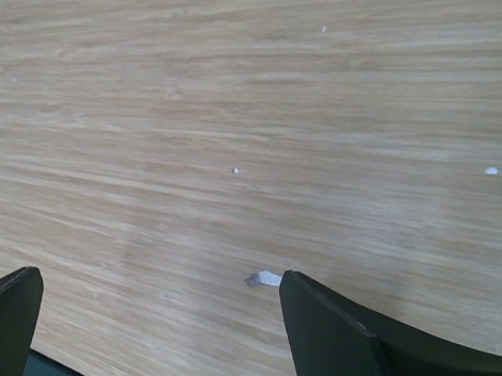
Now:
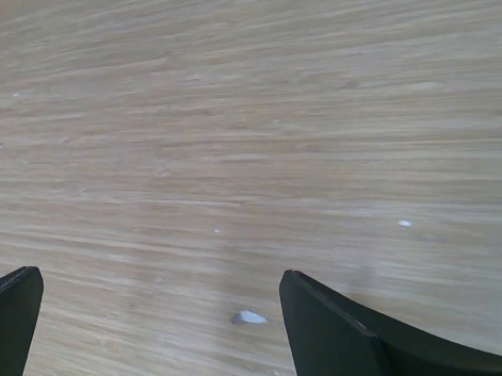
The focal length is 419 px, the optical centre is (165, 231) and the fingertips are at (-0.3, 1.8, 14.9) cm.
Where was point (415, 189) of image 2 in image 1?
out of view
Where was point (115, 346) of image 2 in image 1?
[108, 300]
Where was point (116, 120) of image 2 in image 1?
[121, 28]
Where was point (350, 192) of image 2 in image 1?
[416, 126]
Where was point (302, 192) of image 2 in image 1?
[351, 124]
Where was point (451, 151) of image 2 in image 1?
out of view
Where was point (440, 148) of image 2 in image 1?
out of view
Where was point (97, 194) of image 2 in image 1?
[95, 120]
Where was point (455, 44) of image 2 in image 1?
out of view
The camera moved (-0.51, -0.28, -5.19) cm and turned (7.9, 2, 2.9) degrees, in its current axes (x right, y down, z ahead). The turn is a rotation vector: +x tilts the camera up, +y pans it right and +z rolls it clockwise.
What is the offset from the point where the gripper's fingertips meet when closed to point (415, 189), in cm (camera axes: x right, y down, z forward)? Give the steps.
Match in image 1: out of view, so can't triangulate
Depth ≈ 22.8 cm
Right of the camera = (x − centre x) × depth / focal length = (415 − 165) × 22.8 / 419 = 13.6 cm
Down from the camera = (y − centre y) × depth / focal length = (189 − 231) × 22.8 / 419 = -2.3 cm
From the fingertips = (right, down, depth) − fingertips = (13.6, -2.3, 22.8) − (-0.3, 1.8, 14.9) = (13.9, -4.1, 7.9) cm
Between the fingers? no
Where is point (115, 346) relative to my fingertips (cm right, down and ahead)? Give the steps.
Match in image 1: (108, 300)
Lens distortion: small
With the camera's turn undone = (108, 300) rotated by (-7.9, -2, -2.9) degrees = (96, 365)
Parallax in x = 96 − 115 = -19 px
Pixels from centre = 96 − 165 = -69 px
Depth = (focal length × move right − pixels from centre × move ahead) / parallax = (419 × (-0.51) − (-69) × (-5.19)) / (-19) = (-213.69 − 358.11) / (-19) = -571.8 / (-19) = 30.1 cm
Right of the camera = (x − centre x) × depth / focal length = (115 − 165) × 30.1 / 419 = -3.6 cm
Down from the camera = (y − centre y) × depth / focal length = (346 − 231) × 30.1 / 419 = 8.3 cm
From the fingertips = (right, down, depth) − fingertips = (-3.6, 8.3, 30.1) − (-0.3, 1.8, 14.9) = (-3.3, 6.5, 15.2) cm
Between the fingers? no
